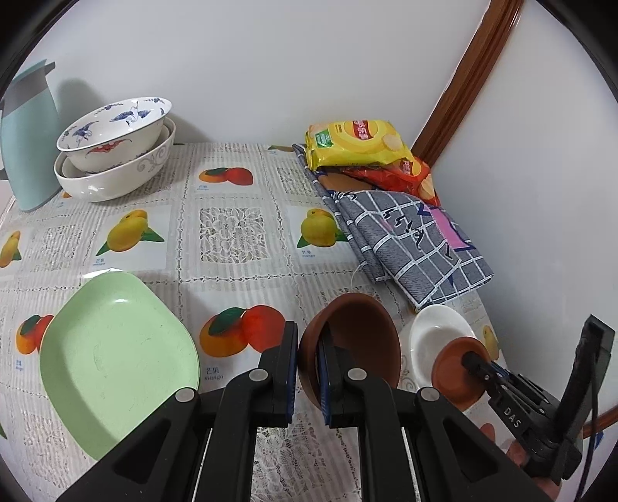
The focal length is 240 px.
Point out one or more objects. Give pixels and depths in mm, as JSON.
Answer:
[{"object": "brown bowl", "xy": [355, 340], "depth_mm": 136}, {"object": "green plate", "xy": [116, 359], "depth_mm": 143}, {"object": "worktop", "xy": [232, 247], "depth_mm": 260}]

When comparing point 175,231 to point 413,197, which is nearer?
point 175,231

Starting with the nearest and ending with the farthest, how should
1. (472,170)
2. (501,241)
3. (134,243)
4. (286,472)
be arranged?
1. (286,472)
2. (134,243)
3. (501,241)
4. (472,170)

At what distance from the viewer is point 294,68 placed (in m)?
0.32

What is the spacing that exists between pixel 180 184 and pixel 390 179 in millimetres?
356

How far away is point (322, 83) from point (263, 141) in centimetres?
16.9

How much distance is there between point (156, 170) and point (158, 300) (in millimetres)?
200

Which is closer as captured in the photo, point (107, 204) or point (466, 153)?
point (107, 204)

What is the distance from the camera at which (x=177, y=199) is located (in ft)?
0.89

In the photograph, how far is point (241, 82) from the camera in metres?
0.31

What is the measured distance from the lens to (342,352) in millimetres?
95

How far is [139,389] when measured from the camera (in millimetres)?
140

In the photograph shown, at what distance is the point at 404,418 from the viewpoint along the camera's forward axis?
0.208ft

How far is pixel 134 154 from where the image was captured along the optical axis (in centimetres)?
21.5

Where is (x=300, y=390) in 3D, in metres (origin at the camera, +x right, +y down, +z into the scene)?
(-0.004, 0.109, 0.194)

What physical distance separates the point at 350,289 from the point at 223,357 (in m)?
0.16

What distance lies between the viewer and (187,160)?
32.9 cm

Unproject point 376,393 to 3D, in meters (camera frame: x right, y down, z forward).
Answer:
(0.023, 0.041, 0.068)
